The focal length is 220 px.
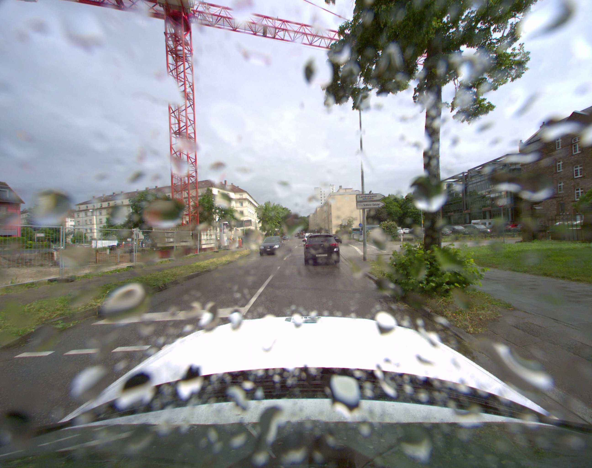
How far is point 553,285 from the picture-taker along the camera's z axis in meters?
4.82

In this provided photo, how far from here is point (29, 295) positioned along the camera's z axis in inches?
235

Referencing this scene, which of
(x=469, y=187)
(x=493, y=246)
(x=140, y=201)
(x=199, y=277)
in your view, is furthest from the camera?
(x=469, y=187)

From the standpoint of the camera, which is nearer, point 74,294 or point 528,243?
point 74,294

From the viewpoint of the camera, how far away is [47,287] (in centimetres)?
713

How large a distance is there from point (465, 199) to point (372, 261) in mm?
70058

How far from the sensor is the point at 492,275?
6.04 metres

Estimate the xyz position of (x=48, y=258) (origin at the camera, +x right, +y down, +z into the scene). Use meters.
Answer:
(-43.14, 4.41, 37.99)

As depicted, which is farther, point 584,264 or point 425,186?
point 584,264

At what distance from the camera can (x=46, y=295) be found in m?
5.84

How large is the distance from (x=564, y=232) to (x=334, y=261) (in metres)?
14.4

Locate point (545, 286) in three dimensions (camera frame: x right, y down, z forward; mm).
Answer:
(5292, 1151, 4780)

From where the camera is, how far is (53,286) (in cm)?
714

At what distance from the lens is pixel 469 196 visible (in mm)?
62509

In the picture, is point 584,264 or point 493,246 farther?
point 493,246

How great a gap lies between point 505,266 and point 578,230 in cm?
1086

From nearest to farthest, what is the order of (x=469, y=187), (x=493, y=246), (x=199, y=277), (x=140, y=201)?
1. (x=199, y=277)
2. (x=493, y=246)
3. (x=140, y=201)
4. (x=469, y=187)

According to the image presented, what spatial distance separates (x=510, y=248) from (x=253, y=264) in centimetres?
1317

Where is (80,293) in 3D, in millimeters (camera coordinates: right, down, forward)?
(-5943, 1621, 6001)

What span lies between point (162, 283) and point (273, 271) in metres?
3.91

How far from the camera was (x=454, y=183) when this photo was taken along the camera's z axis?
72904 millimetres

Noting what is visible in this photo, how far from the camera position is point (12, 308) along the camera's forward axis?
15.2 feet

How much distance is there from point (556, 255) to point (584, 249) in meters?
2.29
